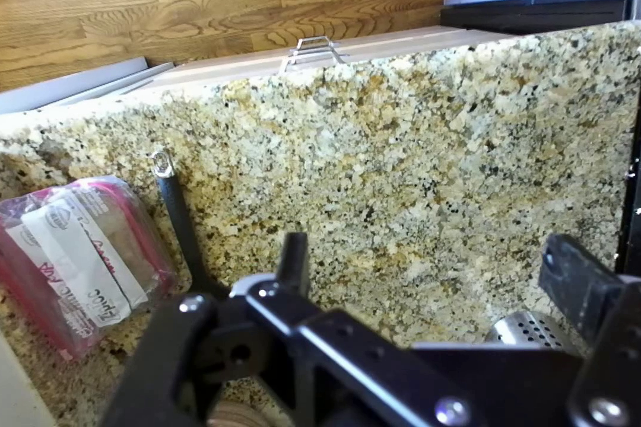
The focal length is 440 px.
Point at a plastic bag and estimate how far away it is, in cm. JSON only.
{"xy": [65, 239], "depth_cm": 46.4}
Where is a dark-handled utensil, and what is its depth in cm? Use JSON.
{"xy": [194, 264], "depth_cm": 56.2}
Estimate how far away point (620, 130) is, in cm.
54.0
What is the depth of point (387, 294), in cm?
62.5
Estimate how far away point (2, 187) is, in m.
0.487
